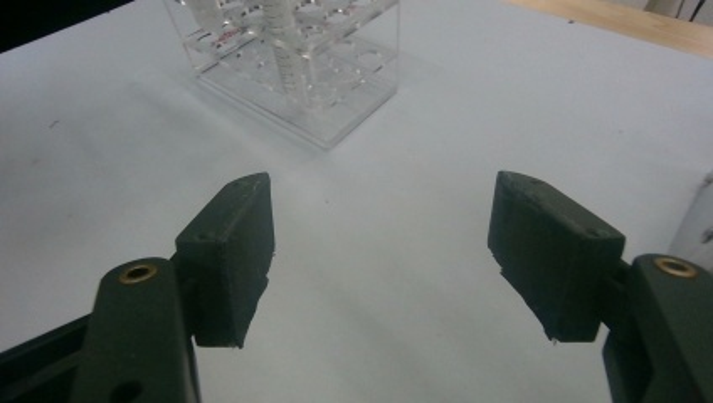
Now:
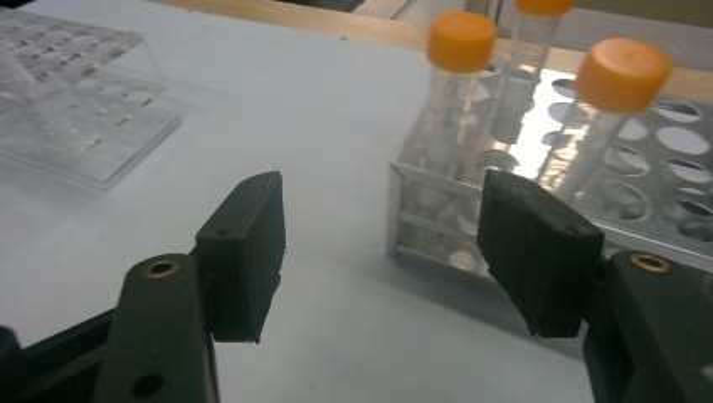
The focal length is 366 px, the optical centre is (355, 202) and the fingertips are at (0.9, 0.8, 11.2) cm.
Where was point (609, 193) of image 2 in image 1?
out of view
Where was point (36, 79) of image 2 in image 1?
[301, 32]
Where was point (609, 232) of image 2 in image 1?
out of view
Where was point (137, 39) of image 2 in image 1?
[393, 1]
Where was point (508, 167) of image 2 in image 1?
out of view
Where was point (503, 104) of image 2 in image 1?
out of view
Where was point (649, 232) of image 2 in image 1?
out of view
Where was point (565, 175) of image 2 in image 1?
out of view
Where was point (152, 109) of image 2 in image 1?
[378, 76]
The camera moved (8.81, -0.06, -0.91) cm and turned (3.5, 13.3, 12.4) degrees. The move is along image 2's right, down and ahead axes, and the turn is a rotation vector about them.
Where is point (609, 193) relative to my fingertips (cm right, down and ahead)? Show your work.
Match in image 1: out of view, so can't triangulate
Depth by eye ~ 13.7 cm
Right of the camera = (x - centre x) * depth / focal length = (609 - 355) * 13.7 / 366 = 9.5 cm
Down from the camera = (y - centre y) * depth / focal length = (193 - 202) * 13.7 / 366 = -0.3 cm
From the fingertips = (right, down, depth) - fingertips = (9.5, -0.3, 13.7) - (0.9, 0.8, 11.2) = (8.6, -1.1, 2.5) cm
Between the fingers? no
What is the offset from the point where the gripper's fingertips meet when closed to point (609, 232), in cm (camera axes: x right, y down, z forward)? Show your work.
Match in image 1: out of view, so can't triangulate
Depth by eye ~ 13.0 cm
Right of the camera = (x - centre x) * depth / focal length = (609 - 355) * 13.0 / 366 = 9.0 cm
Down from the camera = (y - centre y) * depth / focal length = (232 - 202) * 13.0 / 366 = 1.1 cm
From the fingertips = (right, down, depth) - fingertips = (9.0, 1.1, 13.0) - (0.9, 0.8, 11.2) = (8.1, 0.3, 1.8) cm
Between the fingers? no
